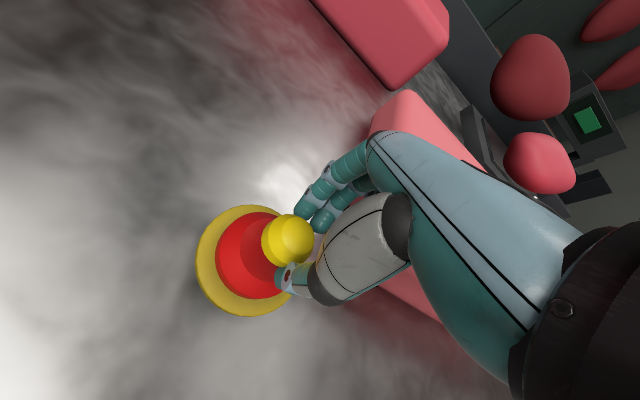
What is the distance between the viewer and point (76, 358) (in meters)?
0.144

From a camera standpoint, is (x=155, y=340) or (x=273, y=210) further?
(x=273, y=210)

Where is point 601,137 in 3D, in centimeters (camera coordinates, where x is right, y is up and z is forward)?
(98.4, 21.8, 80.5)

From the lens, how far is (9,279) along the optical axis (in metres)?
0.140

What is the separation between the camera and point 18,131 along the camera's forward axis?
16.6 centimetres

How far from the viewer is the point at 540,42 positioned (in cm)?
63.0

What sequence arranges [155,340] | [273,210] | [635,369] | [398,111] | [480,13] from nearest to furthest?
[635,369], [155,340], [273,210], [398,111], [480,13]

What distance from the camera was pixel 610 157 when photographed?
2.387m

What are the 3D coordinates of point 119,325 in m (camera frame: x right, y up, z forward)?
(-0.139, -0.087, 0.160)

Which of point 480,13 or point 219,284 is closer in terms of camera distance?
point 219,284

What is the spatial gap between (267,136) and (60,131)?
7.18 inches

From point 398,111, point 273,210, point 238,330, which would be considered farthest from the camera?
point 398,111

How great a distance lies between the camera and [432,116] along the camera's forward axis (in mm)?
407

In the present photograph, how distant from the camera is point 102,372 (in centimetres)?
14.8

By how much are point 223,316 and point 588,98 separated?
1155 mm

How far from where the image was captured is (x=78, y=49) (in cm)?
20.8

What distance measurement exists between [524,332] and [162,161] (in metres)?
0.260

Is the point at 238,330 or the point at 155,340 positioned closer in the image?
the point at 155,340

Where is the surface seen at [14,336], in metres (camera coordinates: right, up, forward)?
(-0.177, -0.079, 0.133)

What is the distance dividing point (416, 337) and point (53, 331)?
0.369 meters

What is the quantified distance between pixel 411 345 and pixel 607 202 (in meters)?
3.241

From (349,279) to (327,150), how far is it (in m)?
0.284

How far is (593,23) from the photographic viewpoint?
186.9 centimetres
